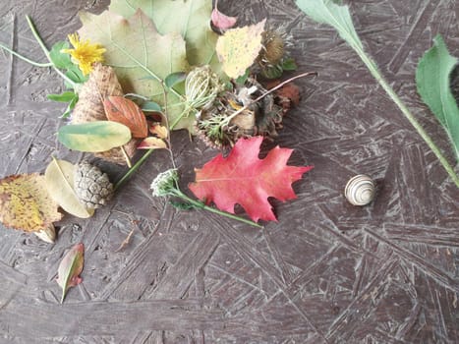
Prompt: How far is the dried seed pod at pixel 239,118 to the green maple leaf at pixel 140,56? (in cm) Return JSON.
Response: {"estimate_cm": 8.0}

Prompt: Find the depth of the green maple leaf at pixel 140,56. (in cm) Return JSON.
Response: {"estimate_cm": 47.9}

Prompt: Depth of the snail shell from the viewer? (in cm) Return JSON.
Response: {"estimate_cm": 45.7}

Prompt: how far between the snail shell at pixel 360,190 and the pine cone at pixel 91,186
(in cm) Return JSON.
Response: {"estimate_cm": 17.3}

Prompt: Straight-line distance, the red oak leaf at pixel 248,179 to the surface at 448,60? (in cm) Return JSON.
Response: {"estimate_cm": 15.0}

